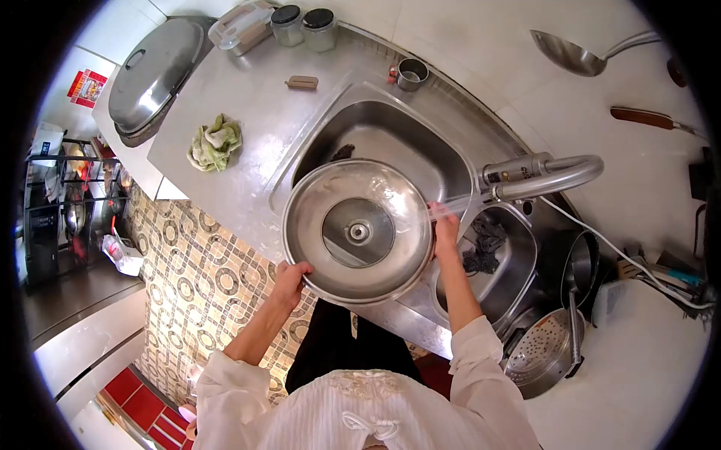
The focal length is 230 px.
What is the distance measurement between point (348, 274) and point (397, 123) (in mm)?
391

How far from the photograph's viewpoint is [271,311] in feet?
1.207

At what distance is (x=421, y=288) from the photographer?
54.9 cm

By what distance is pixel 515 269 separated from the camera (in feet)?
2.166

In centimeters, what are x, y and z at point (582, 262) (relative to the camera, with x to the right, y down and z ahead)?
(68.9, 7.4, 50.9)

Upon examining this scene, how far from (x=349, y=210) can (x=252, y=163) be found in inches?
12.52

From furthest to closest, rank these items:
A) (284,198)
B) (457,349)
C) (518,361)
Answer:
(518,361) → (284,198) → (457,349)

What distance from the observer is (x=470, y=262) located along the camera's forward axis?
0.688 m

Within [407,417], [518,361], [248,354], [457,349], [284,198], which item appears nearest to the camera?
[407,417]

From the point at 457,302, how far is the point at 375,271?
182 mm

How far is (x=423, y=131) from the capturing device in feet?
1.707

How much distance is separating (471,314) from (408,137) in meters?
0.452

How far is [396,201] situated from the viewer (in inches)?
21.13

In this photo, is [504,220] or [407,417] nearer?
[407,417]

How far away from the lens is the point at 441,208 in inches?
19.24

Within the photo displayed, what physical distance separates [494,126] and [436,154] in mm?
176

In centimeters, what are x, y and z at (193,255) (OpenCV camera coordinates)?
(-120.7, 11.0, 124.4)

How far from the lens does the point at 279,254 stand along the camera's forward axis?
0.509 meters

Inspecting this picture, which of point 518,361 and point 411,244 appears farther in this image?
point 518,361

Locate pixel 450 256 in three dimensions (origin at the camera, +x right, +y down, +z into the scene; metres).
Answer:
(0.162, 0.035, 0.448)

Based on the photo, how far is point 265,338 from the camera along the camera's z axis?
0.357 meters

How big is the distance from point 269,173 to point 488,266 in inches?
26.83

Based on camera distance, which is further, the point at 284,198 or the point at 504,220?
the point at 504,220
